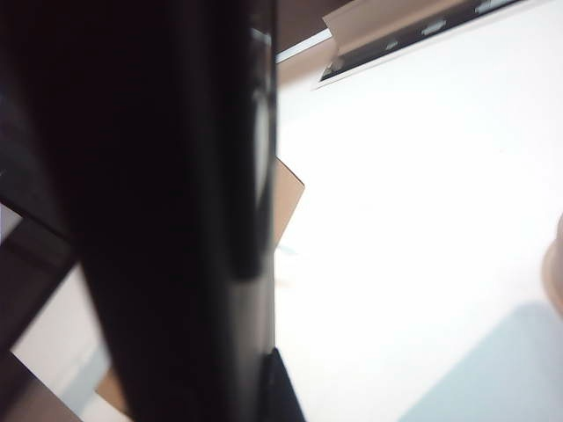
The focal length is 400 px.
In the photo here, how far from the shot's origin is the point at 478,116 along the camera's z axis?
1.219ft

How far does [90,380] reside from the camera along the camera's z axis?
536 mm

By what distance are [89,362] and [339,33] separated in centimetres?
63.4

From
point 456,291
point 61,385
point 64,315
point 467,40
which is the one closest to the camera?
point 456,291

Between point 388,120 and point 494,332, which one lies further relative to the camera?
point 388,120

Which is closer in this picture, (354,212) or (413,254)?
(413,254)

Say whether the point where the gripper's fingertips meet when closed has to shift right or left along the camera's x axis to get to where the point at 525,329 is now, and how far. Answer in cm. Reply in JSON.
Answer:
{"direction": "right", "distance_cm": 15.2}

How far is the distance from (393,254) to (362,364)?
94mm

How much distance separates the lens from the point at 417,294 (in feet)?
0.987

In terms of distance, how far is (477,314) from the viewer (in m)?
0.264

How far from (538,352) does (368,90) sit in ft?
1.279

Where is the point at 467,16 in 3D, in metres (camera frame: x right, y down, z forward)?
(0.219, -0.234, 0.486)

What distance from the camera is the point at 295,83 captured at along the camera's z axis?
2.366 feet

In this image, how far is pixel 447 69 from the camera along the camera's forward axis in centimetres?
44.7

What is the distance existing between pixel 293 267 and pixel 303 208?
0.265ft

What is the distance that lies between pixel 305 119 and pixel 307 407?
417 millimetres

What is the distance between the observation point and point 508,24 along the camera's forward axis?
0.422 m

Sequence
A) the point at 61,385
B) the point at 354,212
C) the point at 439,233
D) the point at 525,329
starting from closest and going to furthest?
the point at 525,329 → the point at 439,233 → the point at 354,212 → the point at 61,385

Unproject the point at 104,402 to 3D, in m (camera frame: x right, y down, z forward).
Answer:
(-0.218, 0.230, 0.480)

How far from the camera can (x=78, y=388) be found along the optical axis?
54.3 cm

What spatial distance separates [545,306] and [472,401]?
72 mm

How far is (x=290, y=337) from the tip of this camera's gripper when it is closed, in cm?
27.1

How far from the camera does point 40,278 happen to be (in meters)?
2.220

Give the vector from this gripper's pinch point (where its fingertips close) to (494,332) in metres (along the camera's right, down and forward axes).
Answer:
(0.138, 0.039, 0.154)

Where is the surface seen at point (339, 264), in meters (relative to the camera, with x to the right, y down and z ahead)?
(0.050, 0.051, 0.372)

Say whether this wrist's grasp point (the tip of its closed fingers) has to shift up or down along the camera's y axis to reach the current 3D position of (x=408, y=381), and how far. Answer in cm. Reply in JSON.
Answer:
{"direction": "down", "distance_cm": 7.6}

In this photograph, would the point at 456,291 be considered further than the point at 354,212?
No
